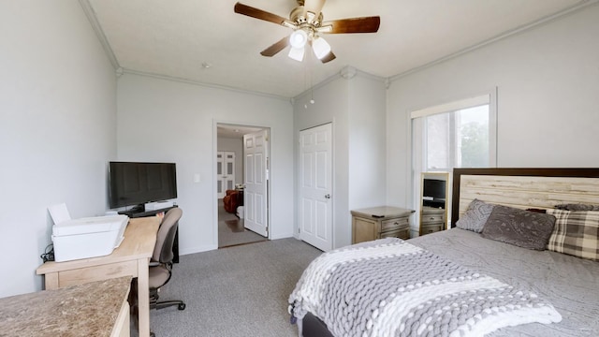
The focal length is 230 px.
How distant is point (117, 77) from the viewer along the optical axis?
310 cm

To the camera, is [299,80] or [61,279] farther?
[299,80]

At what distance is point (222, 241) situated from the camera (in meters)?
4.12

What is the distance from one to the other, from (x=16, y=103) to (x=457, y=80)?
3.62m

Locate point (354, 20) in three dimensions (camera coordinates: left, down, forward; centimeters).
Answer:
(-41, -110, 170)

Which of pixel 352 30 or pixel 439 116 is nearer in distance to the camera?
pixel 352 30

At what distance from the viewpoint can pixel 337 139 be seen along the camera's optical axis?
131 inches

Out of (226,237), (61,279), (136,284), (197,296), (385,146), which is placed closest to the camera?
(61,279)

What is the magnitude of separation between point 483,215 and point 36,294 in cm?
311

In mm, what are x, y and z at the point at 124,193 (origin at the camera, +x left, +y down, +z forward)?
(2009, 285, 2643)

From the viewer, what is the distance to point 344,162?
321 cm

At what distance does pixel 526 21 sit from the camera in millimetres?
2092

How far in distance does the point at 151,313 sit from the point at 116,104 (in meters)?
2.64

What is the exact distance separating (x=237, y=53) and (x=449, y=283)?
292cm

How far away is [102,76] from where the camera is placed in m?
2.45

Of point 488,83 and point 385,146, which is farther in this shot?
point 385,146

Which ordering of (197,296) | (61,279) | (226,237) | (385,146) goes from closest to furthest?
(61,279) < (197,296) < (385,146) < (226,237)

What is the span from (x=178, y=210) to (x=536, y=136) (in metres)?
3.37

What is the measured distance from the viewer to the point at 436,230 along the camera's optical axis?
286 centimetres

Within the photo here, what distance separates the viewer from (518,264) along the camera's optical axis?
149 centimetres

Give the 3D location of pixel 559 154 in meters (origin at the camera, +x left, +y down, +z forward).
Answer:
(-2.27, -0.12, 2.01)

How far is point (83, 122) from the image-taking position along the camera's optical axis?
189 cm

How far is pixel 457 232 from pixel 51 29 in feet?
11.1
